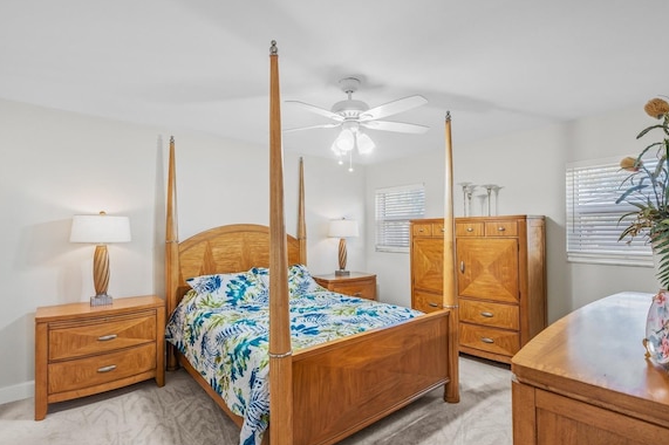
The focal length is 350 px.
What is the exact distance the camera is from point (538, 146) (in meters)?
3.66

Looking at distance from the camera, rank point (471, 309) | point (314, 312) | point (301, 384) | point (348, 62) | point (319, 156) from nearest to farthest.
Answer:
point (301, 384) → point (348, 62) → point (314, 312) → point (471, 309) → point (319, 156)

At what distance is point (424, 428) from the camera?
7.69 feet

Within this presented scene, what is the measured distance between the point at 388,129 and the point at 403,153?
2.08 meters

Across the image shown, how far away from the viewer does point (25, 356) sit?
2.93 m

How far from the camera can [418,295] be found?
13.6 ft

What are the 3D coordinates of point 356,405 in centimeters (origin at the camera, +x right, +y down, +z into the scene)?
(14, 113, 212)

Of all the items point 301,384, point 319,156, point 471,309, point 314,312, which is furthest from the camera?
point 319,156

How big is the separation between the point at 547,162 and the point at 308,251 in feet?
9.71

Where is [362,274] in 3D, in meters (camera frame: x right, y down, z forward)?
(0.39, 0.72, 4.79)

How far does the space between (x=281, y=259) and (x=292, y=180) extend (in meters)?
2.94

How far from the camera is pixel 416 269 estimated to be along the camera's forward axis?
4.17 m

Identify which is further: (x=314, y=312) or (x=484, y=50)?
(x=314, y=312)

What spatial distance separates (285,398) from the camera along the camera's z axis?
1745mm

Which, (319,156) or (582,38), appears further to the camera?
(319,156)

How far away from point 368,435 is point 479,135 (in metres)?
3.22

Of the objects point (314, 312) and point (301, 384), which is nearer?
point (301, 384)

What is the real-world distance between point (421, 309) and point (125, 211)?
10.9 ft

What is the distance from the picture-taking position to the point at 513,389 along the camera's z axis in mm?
920

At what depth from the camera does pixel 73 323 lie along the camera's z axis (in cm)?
267

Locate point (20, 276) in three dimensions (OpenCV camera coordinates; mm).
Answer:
(-2564, 448, 2926)

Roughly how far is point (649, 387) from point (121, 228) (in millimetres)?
3411

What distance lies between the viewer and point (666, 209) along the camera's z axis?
1140 mm
